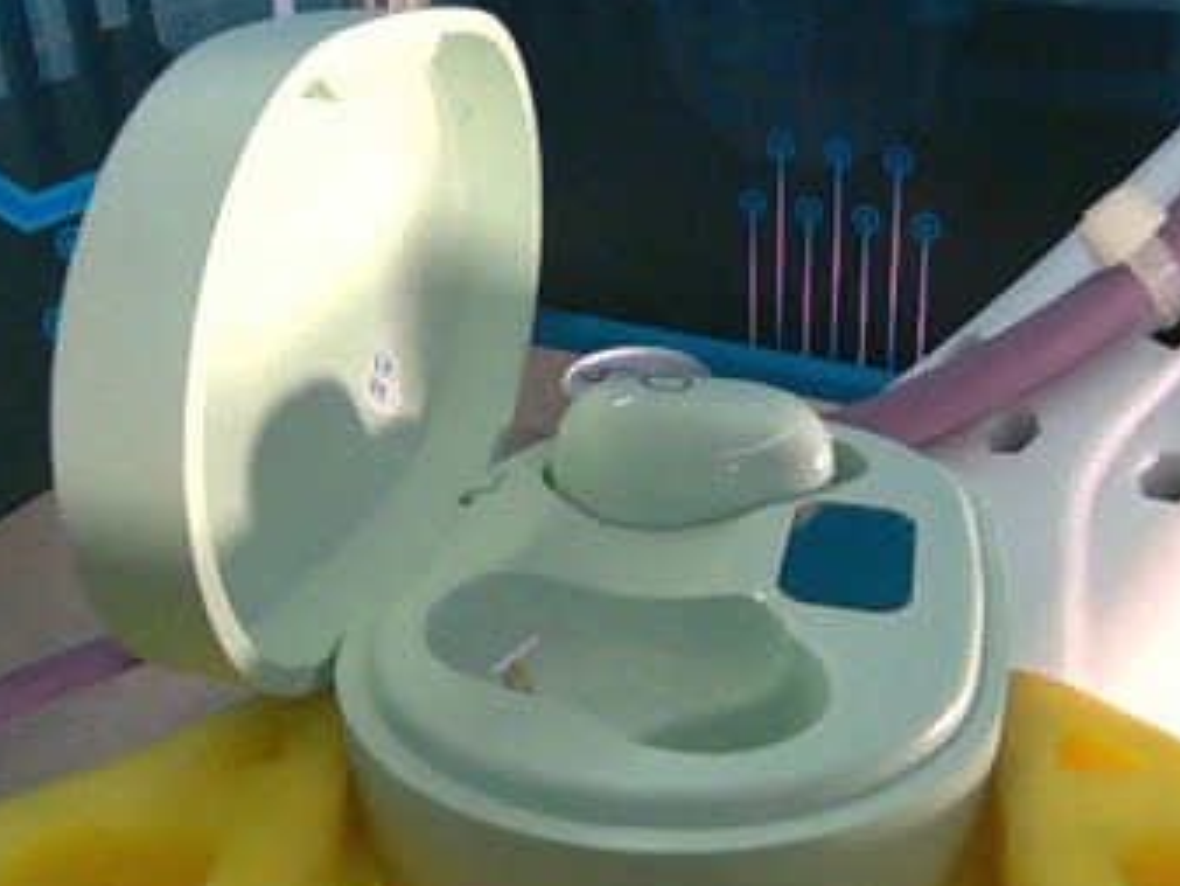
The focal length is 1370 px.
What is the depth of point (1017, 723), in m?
0.083
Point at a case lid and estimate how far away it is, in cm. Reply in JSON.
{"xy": [299, 292], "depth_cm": 10.2}
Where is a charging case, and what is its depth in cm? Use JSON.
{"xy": [674, 765], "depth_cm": 7.2}
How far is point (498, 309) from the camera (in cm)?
12.7
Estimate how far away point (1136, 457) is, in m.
0.140
